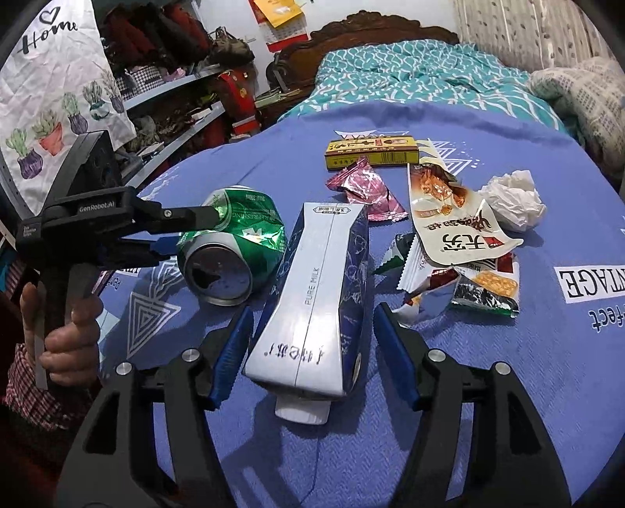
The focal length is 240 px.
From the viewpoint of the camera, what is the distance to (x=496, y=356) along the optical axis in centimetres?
10.3

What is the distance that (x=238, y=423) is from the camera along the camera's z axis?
11.7 centimetres

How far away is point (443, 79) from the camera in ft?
2.57

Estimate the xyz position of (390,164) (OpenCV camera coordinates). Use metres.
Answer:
(0.099, -0.110, 0.282)

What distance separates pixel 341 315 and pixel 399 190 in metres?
0.19

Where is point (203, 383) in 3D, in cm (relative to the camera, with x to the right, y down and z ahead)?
(-3.5, 4.2, 6.3)

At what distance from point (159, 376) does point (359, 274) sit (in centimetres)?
10.5

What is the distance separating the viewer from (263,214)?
182mm

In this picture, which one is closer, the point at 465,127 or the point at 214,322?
the point at 214,322

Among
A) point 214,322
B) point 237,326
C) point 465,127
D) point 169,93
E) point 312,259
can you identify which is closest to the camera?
point 237,326

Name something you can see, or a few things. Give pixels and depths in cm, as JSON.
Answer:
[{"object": "tissue wad", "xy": [514, 199], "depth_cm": 14.0}, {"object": "milk carton", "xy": [316, 297], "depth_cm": 10.9}]

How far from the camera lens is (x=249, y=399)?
0.13 metres

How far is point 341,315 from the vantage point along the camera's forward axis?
103 millimetres

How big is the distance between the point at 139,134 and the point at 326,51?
163.0 centimetres

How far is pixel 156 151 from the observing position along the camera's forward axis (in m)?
1.03

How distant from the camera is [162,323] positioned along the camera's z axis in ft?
0.63

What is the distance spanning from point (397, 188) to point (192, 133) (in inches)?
60.65

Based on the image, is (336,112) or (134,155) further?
(134,155)
